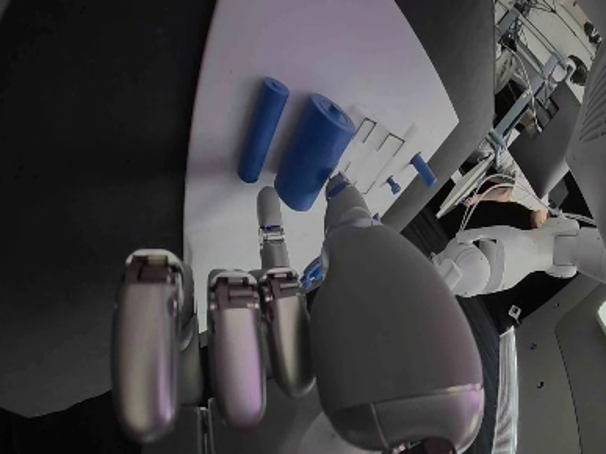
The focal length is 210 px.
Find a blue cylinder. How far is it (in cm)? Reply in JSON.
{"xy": [324, 130], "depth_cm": 11.5}
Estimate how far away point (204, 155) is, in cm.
10.7
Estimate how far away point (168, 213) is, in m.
0.12
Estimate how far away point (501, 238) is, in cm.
33.5
